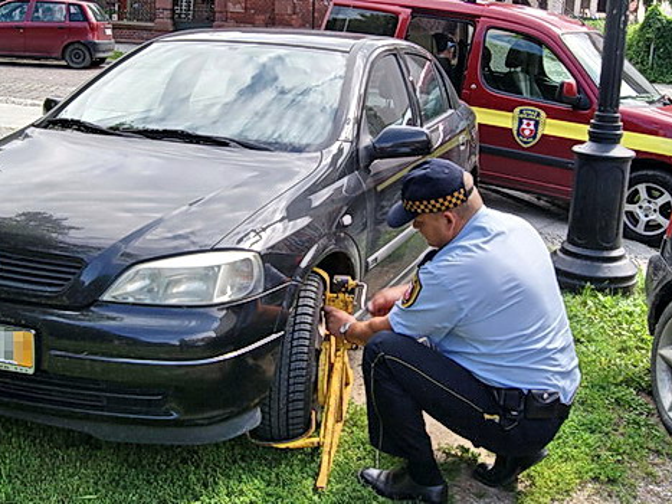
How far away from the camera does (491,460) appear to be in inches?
141

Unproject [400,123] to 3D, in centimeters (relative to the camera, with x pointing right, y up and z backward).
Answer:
(34, 67, -477)

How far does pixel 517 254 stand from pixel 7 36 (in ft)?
64.9

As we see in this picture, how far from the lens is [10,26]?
66.7ft

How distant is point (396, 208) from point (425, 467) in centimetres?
90

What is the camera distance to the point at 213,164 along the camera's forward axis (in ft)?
12.2

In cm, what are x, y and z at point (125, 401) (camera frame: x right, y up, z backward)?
(-68, -48, -296)

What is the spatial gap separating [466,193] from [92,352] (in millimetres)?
1301

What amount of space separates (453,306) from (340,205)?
1.01m

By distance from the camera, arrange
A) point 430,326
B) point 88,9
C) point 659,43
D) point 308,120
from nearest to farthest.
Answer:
point 430,326
point 308,120
point 88,9
point 659,43

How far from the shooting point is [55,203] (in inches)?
128

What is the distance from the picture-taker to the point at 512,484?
337 centimetres

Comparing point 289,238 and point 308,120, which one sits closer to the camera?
point 289,238

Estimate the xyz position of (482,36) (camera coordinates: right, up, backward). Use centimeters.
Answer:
(127, 185, -785)

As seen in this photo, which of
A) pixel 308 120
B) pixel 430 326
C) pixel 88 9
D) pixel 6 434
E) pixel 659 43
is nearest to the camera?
pixel 430 326

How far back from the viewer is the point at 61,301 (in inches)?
116

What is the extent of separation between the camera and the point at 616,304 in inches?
214

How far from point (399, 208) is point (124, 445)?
138 centimetres

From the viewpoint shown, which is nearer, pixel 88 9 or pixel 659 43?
pixel 88 9

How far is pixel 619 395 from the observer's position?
4171 millimetres

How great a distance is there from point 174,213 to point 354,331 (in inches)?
29.8

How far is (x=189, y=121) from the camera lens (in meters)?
4.16

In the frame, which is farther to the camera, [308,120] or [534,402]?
[308,120]
